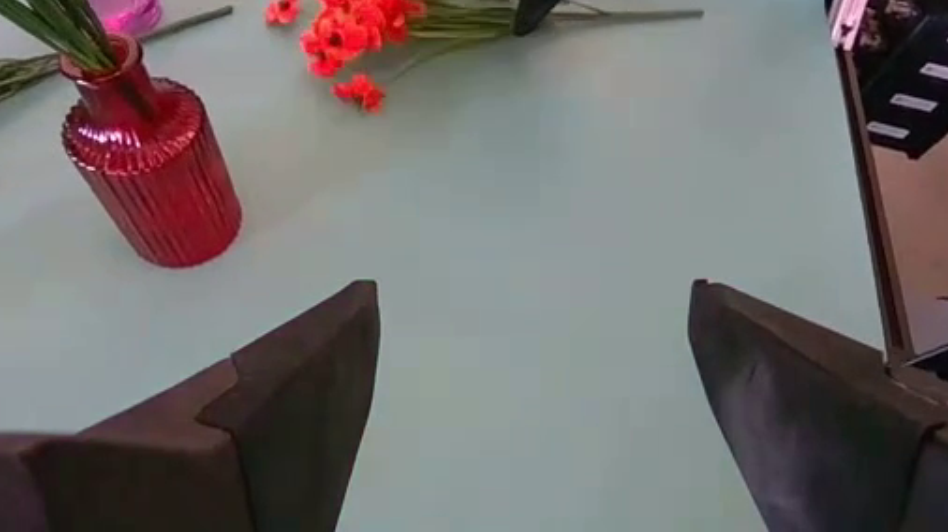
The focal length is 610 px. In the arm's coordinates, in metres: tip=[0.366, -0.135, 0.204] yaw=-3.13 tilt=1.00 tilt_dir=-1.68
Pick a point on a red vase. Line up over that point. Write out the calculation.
Red vase: pixel (139, 141)
Spot straight below the gripper: (431, 509)
Error right in the picture ≈ -0.139 m
Error up in the picture ≈ 0.123 m
Picture right, in the arm's axes = (cos(yaw), sin(yaw)) = (cos(-3.13), sin(-3.13)) = (-1.000, -0.012)
Picture up, in the arm's axes = (-sin(yaw), cos(yaw)) = (0.012, -1.000)
Move = error right × picture right + error up × picture up = -0.139 × (-1.000, -0.012) + 0.123 × (0.012, -1.000) = (0.140, -0.121) m
New position = tip + move = (0.366, -0.135) + (0.140, -0.121) = (0.506, -0.256) m
Length of the move = √(0.140² + (-0.121)²) = 0.185 m
Lined up before moving (within 0.02 m)? 0.185 ≥ 0.02, so no
